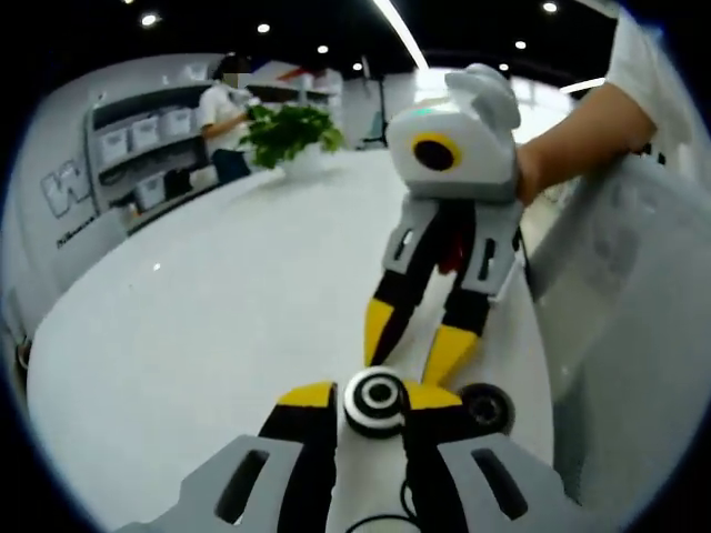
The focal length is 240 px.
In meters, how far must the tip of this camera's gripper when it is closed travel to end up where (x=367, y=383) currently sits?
0.014

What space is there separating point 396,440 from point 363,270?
0.184m

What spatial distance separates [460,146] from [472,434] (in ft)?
0.416

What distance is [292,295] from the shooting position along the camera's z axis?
0.234 m

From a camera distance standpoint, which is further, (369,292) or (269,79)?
(269,79)

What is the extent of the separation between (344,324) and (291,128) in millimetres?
674

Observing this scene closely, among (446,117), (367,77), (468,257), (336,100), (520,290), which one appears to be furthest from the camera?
(336,100)

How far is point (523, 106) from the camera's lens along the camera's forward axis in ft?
9.945

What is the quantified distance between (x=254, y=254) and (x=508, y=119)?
0.337 m

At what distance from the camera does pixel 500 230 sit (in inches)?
4.82

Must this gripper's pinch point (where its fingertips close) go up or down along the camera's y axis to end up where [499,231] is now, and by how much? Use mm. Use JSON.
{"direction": "up", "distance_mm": 83}

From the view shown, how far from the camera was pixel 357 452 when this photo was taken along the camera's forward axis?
0.108 metres

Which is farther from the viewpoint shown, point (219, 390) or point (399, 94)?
point (399, 94)

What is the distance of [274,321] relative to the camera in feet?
0.672

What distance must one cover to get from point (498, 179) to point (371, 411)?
0.478 ft

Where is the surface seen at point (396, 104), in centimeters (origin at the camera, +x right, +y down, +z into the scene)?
(66.9, -349.5, 400.0)

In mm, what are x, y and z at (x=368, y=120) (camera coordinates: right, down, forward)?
(87, -3075, 4074)

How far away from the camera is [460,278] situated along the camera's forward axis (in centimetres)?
13.1

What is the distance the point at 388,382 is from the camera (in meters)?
0.127

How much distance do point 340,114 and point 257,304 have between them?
4.603m

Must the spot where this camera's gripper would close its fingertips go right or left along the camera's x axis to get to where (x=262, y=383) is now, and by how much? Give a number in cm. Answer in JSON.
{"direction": "left", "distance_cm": 7.8}

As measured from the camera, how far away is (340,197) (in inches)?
20.83

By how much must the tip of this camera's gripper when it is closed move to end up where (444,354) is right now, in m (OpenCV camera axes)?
(0.041, -0.014, 0.003)

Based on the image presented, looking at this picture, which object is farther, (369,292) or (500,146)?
(369,292)

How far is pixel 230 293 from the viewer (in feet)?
0.803

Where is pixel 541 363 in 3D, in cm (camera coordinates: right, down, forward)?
(14.0, 7.2, 13.7)

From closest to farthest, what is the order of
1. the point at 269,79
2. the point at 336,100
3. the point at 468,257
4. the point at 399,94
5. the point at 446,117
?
1. the point at 446,117
2. the point at 468,257
3. the point at 269,79
4. the point at 336,100
5. the point at 399,94
